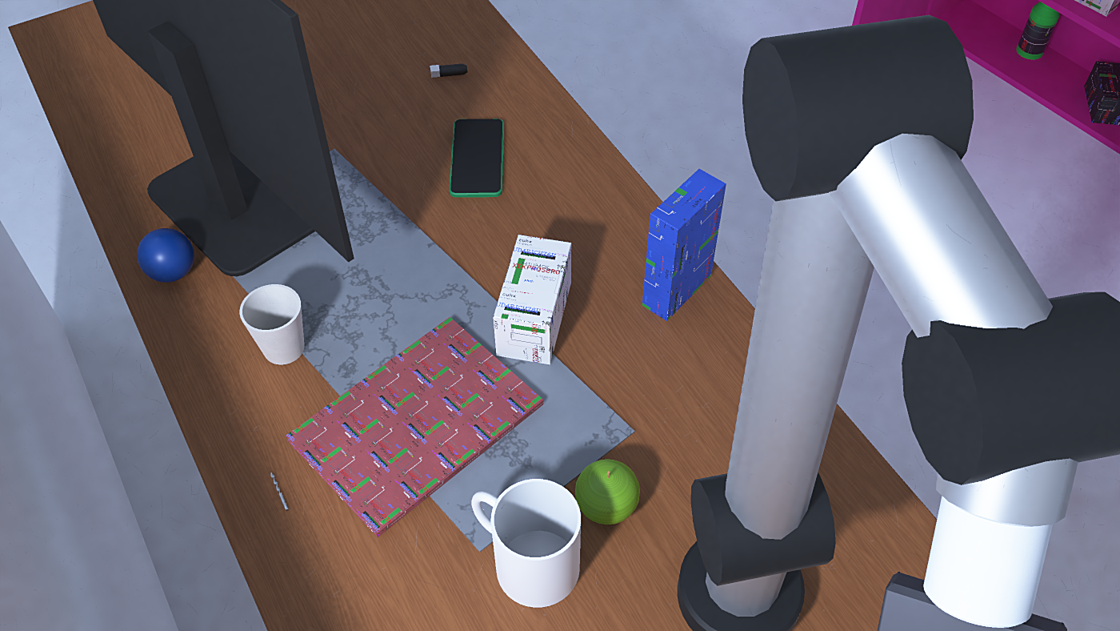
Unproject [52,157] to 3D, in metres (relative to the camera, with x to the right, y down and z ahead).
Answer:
(-1.126, -0.350, 2.469)

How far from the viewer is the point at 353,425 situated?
1.247 m

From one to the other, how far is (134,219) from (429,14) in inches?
21.79

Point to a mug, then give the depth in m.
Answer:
[534, 533], 1.176 m

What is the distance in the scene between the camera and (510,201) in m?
1.473

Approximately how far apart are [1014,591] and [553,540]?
23.62 inches

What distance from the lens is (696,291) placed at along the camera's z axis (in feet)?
4.522

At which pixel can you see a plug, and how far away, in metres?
(448, 70), 1.612 metres

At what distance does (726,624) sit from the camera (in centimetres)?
108.3

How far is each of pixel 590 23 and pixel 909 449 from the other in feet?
4.373

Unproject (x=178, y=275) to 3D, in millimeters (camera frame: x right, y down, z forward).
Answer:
(-467, -49, 1364)

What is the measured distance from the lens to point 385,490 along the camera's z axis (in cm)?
119.7

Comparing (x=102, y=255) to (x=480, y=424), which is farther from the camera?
(x=102, y=255)

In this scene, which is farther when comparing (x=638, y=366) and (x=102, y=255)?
(x=102, y=255)

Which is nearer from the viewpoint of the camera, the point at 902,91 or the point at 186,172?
the point at 902,91

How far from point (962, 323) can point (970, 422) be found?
55 mm

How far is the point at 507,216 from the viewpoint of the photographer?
1.456 meters

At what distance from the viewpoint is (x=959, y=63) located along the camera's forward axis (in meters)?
0.620

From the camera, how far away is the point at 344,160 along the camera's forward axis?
1516 mm
